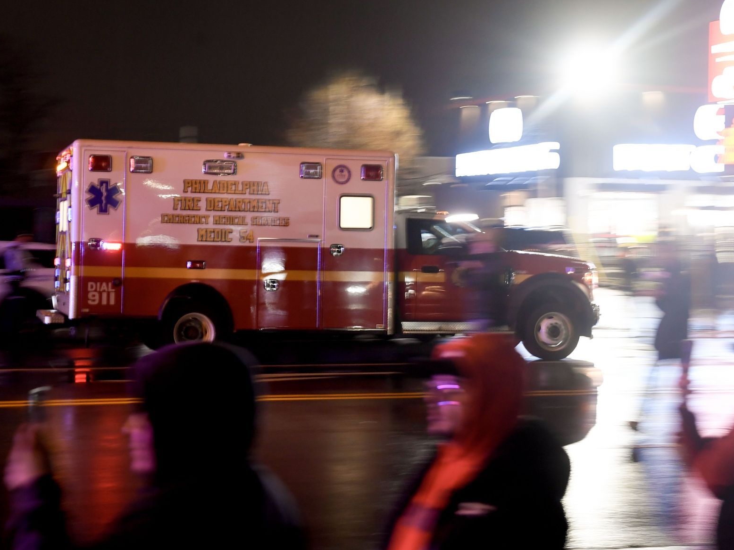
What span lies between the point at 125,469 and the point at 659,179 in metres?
34.3

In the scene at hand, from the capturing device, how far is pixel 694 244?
27.2 m

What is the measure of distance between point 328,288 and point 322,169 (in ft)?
5.52

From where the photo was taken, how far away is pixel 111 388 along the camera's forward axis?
34.7 ft

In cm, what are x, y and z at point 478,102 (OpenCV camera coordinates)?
(568, -878, 4688)

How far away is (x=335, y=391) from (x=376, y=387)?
0.58 meters

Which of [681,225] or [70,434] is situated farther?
[681,225]

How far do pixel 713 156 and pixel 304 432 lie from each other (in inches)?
1288

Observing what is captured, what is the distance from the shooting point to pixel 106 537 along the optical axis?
194 centimetres

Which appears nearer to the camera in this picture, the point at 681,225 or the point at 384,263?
the point at 384,263

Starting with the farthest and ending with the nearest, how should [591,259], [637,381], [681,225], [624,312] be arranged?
1. [591,259]
2. [681,225]
3. [624,312]
4. [637,381]

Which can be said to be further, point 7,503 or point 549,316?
point 549,316

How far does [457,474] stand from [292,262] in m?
10.7

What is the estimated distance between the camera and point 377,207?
13.1 meters

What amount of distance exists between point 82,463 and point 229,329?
584cm

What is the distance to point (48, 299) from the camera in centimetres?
1582

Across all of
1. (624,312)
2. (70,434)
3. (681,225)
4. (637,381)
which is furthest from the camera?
(681,225)

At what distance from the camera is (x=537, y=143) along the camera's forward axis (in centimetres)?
4082

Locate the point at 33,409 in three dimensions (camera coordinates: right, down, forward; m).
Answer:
(-0.80, 0.33, 2.23)

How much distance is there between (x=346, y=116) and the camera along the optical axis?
1662 inches

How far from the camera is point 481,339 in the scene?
8.12 ft

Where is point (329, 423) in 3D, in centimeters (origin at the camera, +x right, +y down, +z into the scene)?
(-36, 142, 878)

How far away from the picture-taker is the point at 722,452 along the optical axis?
116 inches
